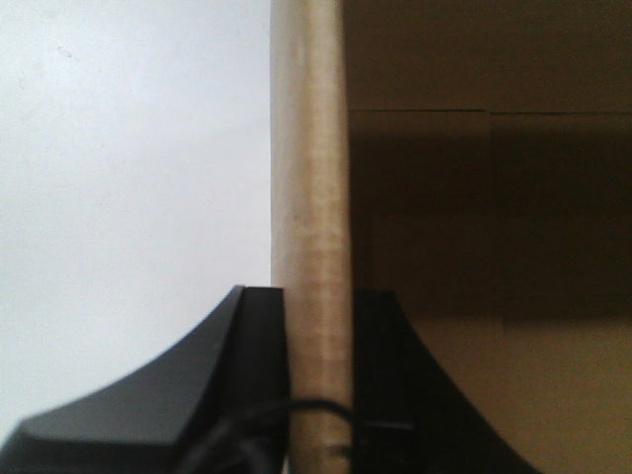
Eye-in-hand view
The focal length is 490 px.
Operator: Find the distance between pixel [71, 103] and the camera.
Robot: 35.3 centimetres.
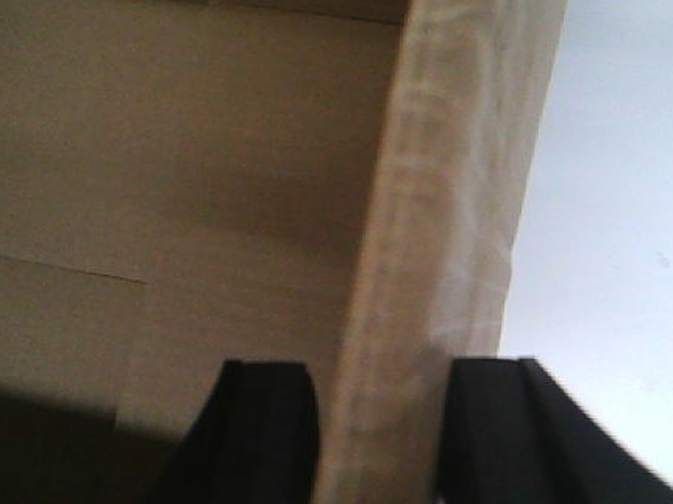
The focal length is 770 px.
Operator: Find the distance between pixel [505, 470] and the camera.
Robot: 8.8 centimetres.
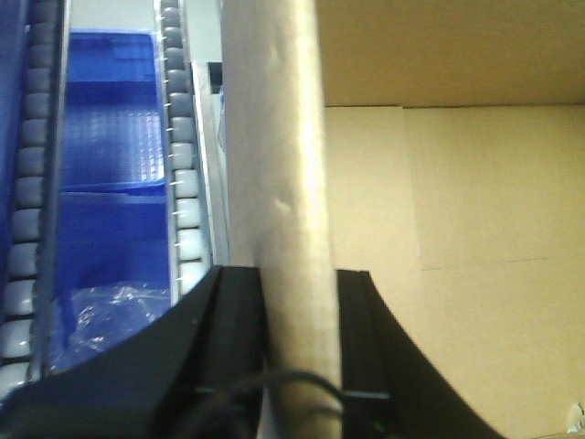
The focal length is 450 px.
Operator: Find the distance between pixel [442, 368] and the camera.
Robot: 32.5 centimetres.
